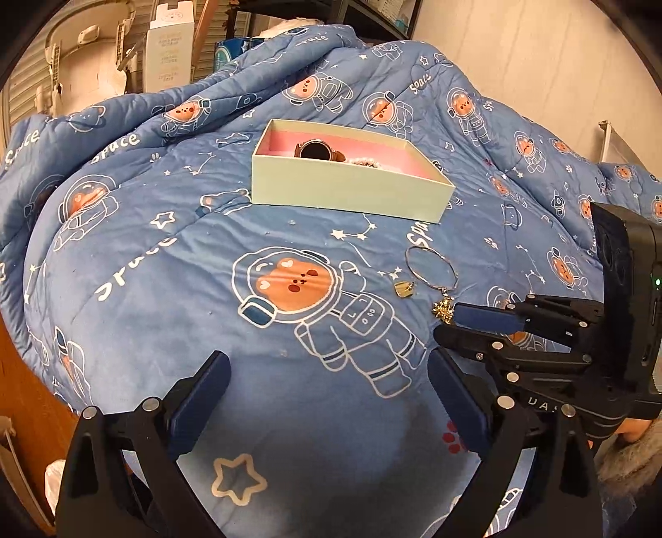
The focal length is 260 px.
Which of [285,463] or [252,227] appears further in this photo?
[252,227]

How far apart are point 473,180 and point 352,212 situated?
32.4 centimetres

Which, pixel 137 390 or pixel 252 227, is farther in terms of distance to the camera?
pixel 252 227

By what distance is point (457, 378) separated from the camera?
0.271ft

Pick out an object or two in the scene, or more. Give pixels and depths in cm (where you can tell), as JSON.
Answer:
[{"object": "pale green box", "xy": [352, 190], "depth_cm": 22.2}, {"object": "wooden floor", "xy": [17, 373]}, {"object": "quilt", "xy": [166, 269], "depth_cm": 14.1}, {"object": "small gold heart charm", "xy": [404, 289], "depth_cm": 18.0}, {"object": "silver bangle", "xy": [430, 265]}]

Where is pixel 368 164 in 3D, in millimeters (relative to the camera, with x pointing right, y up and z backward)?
(51, 151, -310)

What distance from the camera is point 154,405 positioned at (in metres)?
0.062

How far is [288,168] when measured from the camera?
7.83 inches

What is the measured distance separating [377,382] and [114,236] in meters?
0.215

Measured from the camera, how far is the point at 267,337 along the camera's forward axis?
129 mm

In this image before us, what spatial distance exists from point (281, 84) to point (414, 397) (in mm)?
504

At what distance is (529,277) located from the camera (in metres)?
0.243

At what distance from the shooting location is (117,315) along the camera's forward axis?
0.110m

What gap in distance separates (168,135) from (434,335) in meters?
0.391

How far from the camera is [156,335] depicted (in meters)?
0.111

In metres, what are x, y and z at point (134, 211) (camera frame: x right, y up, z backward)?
(-0.174, 0.059, -0.170)

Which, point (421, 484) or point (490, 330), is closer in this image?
point (421, 484)

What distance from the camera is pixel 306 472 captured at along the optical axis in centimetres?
8.6
